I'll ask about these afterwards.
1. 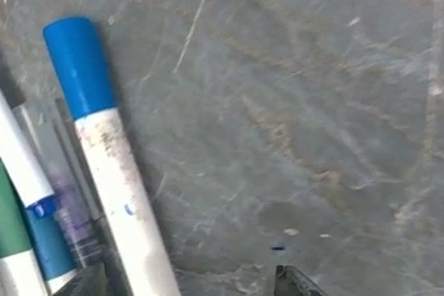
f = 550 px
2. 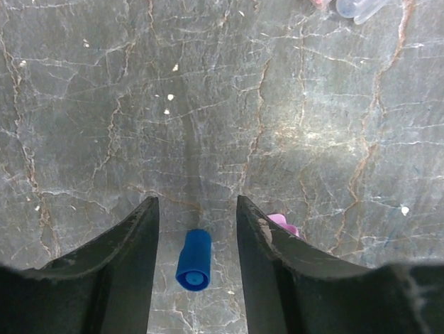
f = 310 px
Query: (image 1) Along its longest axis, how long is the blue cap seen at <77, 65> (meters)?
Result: 0.031 metres
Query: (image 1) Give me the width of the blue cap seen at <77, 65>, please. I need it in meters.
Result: 0.017 metres
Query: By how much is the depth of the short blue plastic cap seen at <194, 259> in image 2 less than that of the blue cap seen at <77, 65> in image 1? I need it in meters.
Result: 0.026 metres
